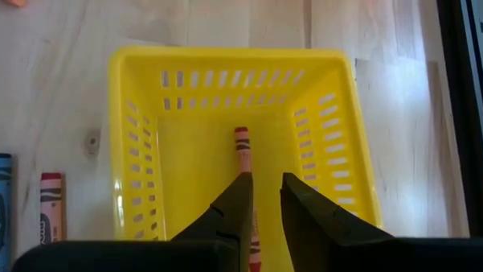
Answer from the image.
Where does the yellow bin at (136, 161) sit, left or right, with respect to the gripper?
left
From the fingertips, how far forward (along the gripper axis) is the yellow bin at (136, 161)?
about 0.5 centimeters
